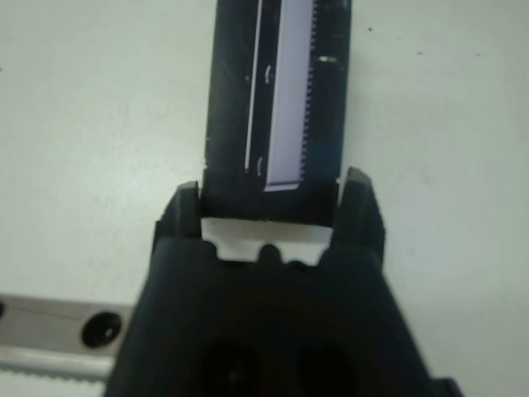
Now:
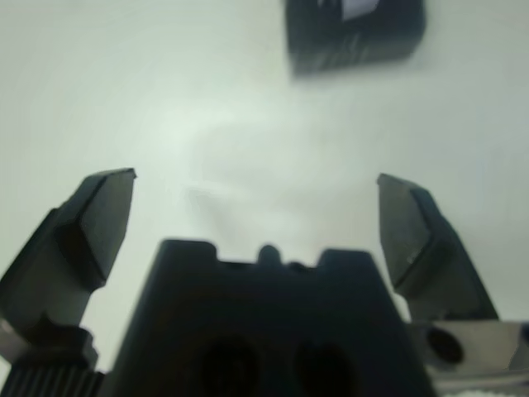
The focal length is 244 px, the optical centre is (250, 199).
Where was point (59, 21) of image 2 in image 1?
out of view
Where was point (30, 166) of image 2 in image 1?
out of view
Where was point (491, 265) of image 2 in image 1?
out of view
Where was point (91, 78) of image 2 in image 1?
out of view
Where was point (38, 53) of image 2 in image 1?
out of view
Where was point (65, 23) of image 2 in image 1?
out of view
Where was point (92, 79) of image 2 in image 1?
out of view
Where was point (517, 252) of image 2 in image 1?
out of view
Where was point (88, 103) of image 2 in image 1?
out of view
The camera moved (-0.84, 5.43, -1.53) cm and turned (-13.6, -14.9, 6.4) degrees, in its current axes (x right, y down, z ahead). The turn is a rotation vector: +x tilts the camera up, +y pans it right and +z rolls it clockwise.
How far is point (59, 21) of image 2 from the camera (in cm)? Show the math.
Same point in image 1: out of view, so can't triangulate
Estimated depth ≈ 17.2 cm
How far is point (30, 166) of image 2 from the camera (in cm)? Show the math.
Same point in image 1: out of view, so can't triangulate
Estimated depth ≈ 18.7 cm
